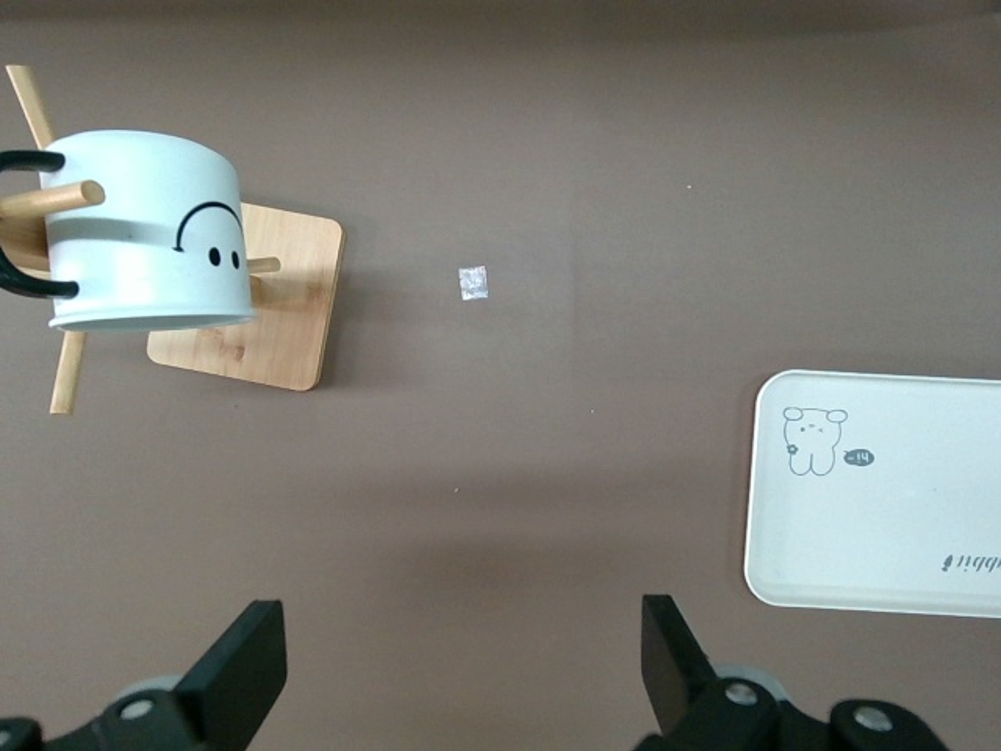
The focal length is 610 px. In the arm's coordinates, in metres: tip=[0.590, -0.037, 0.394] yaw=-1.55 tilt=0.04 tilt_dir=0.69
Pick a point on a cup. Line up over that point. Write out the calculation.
Cup: at (150, 258)
Spot straight below the gripper: (507, 426)
Gap right in the picture ≈ -0.156 m
Gap up in the picture ≈ 0.116 m
Picture right, in the arm's axes = (cos(yaw), sin(yaw)) = (cos(-1.55), sin(-1.55)) = (0.021, -1.000)
Picture up, in the arm's axes = (-sin(yaw), cos(yaw)) = (1.000, 0.021)
Move = gap right × picture right + gap up × picture up = -0.156 × (0.021, -1.000) + 0.116 × (1.000, 0.021) = (0.113, 0.158) m
Goal = tip + move = (0.590, -0.037) + (0.113, 0.158) = (0.703, 0.121) m
Length of the move = √(0.113² + 0.158²) = 0.194 m
Already lined up (within 0.02 m)? 0.194 ≥ 0.02, so no
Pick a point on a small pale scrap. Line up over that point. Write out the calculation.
Small pale scrap: at (471, 277)
Spot straight below the gripper: (507, 426)
Gap right in the picture ≈ -0.030 m
Gap up in the picture ≈ 0.138 m
Picture right, in the arm's axes = (cos(yaw), sin(yaw)) = (cos(-1.55), sin(-1.55)) = (0.021, -1.000)
Picture up, in the arm's axes = (-sin(yaw), cos(yaw)) = (1.000, 0.021)
Move = gap right × picture right + gap up × picture up = -0.030 × (0.021, -1.000) + 0.138 × (1.000, 0.021) = (0.137, 0.033) m
Goal = tip + move = (0.590, -0.037) + (0.137, 0.033) = (0.727, -0.004) m
Length of the move = √(0.137² + 0.033²) = 0.141 m
Already lined up (within 0.02 m)? 0.141 ≥ 0.02, so no
